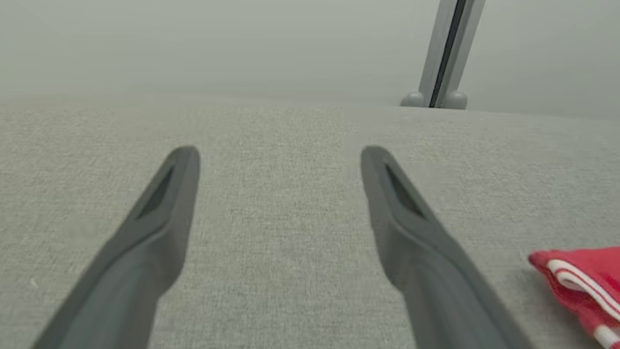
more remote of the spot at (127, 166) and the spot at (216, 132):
The spot at (216, 132)
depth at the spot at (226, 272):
0.23 metres
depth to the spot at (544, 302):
0.24 metres
